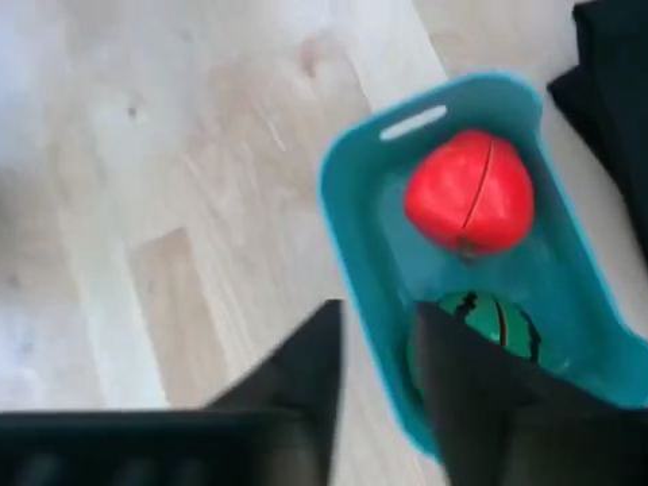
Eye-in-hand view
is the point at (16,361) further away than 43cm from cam no
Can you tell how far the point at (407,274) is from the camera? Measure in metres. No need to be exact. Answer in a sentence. In camera coordinates, the point at (407,274) has a depth of 0.24m.
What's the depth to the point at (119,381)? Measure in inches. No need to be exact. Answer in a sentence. The depth of the point at (119,381) is 11in.
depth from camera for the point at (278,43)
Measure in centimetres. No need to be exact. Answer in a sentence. From the viewpoint of this photo, the point at (278,43) is 27cm away.
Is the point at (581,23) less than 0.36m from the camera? yes
